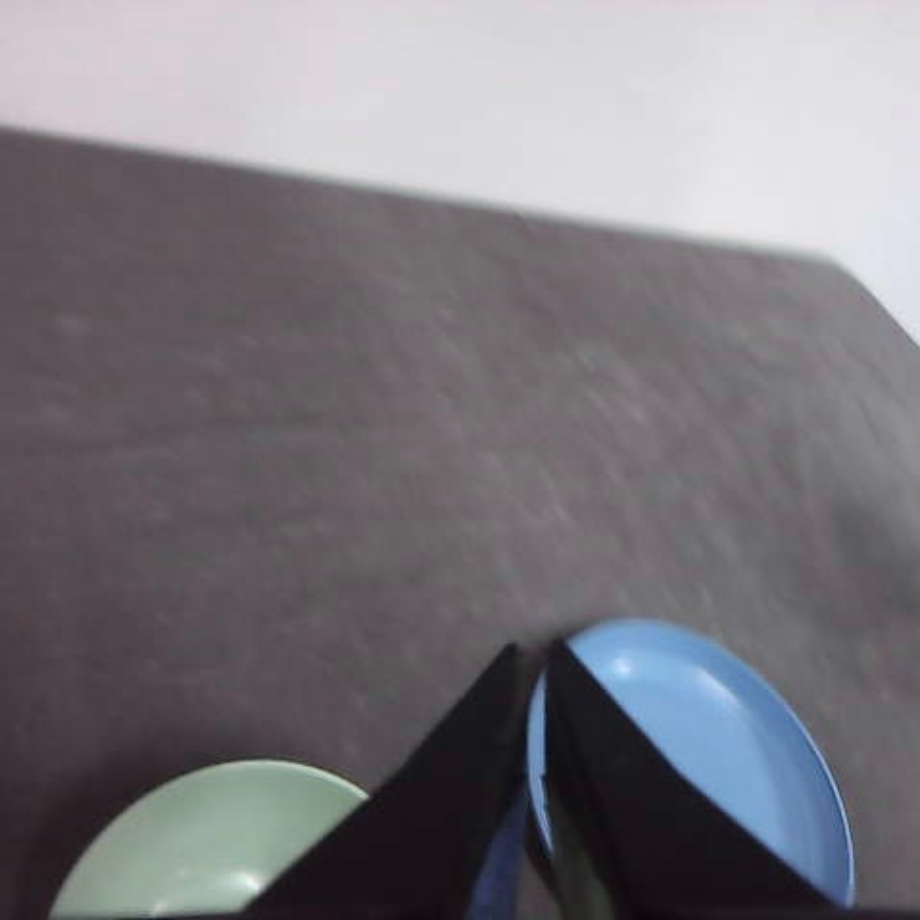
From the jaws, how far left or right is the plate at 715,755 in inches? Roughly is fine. That's 4 inches right.
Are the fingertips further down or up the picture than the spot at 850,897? The fingertips are further up in the picture.
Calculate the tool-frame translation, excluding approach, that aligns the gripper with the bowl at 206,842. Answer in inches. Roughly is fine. It's 5 inches left and 8 inches down in the gripper's frame.
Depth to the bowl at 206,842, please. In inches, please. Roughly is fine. That's 14 inches.
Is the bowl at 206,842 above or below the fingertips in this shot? The bowl at 206,842 appears below the fingertips in the shot.
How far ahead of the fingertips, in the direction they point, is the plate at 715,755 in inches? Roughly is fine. That'd be 12 inches.
